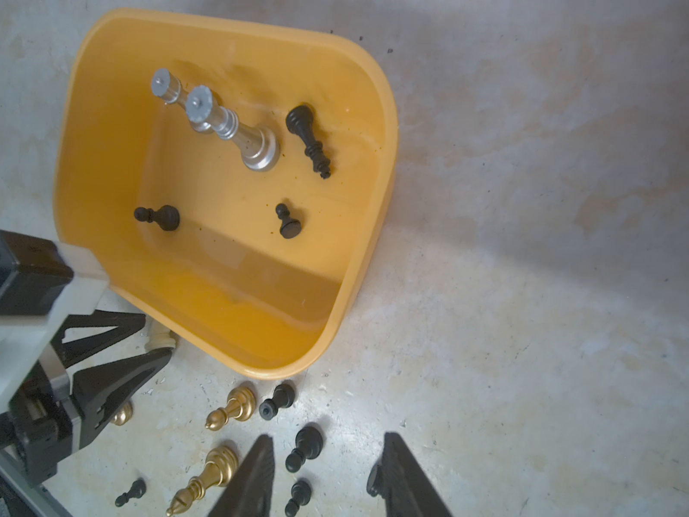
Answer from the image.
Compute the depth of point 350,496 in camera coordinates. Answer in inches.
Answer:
About 8.0in.
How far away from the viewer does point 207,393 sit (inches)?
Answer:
About 9.6in.
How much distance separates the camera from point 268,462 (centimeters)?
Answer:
About 7.9cm.
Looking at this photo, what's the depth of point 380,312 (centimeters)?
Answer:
About 19.6cm.
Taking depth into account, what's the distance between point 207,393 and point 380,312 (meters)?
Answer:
About 0.170m.
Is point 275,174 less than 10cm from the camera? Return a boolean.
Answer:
False
